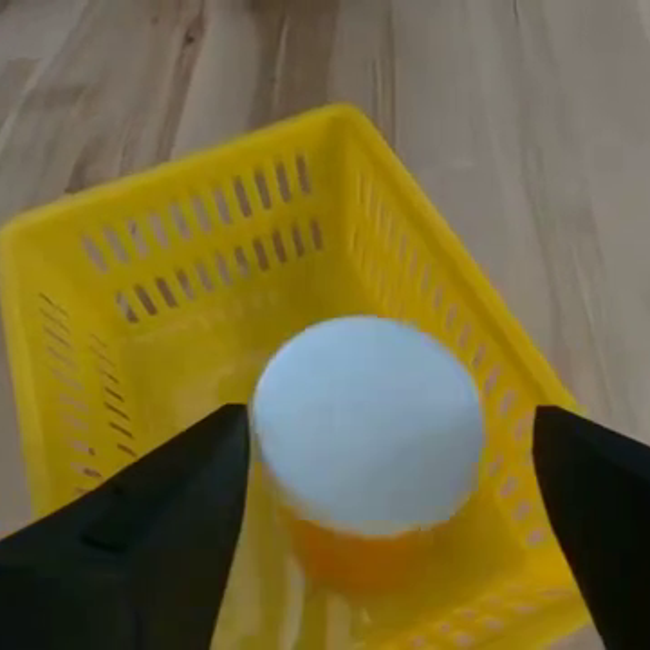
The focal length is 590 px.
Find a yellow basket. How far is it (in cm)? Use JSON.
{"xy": [280, 233], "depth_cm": 20.3}
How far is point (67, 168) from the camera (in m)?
0.258
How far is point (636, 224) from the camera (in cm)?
22.1
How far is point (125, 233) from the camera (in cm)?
17.8
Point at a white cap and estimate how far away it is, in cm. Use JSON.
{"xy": [367, 407], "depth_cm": 10.8}
